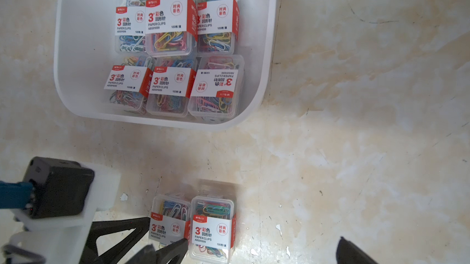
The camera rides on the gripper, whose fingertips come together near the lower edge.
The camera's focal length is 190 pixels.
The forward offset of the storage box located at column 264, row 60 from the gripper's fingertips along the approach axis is 111 mm.
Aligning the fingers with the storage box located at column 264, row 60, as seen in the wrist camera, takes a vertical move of 81 mm up.
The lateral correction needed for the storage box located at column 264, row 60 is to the right.
